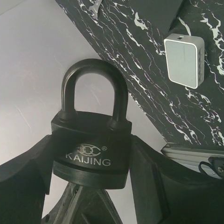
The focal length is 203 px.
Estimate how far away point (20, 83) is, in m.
0.677
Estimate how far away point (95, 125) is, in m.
0.135
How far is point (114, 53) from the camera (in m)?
0.602
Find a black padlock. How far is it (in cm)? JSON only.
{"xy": [91, 135], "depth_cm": 12.8}
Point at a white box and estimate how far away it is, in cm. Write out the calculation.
Pixel: (183, 60)
Endpoints: (184, 34), (184, 85)
Span in the image = 85 - 34 = 51 px
Actual span ~ 10.4 cm
Depth = focal length * actual span / span in the image = 203 * 10.4 / 51 = 41.4 cm
